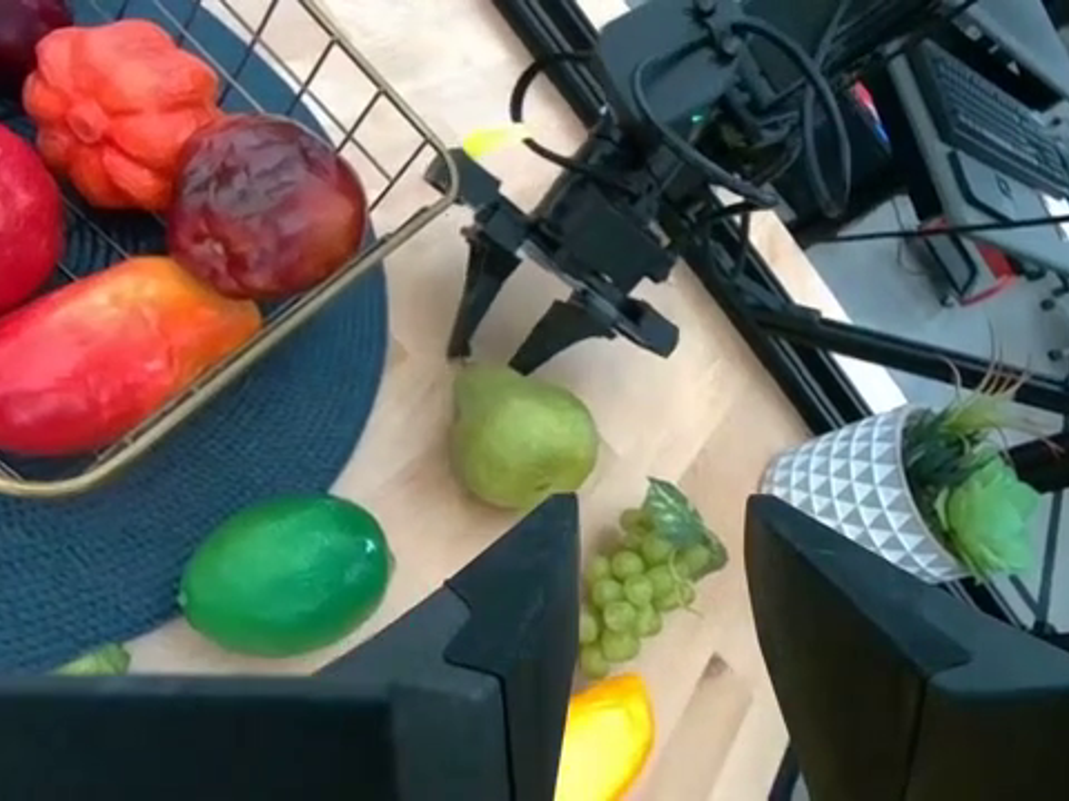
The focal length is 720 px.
What is the true 3D distance from the green pear located at (526, 432) to the lime located at (292, 564)?
a) 25.6 cm
b) 13.2 cm
Answer: b
Need to know the nearer one: the lime located at (292, 564) or the green pear.
a) the lime
b) the green pear
Answer: a
How wide should I open the fingers to get around the green pear?
a) 8.0 cm
b) 20.1 cm
c) 12.7 cm
d) 5.0 cm
Answer: a
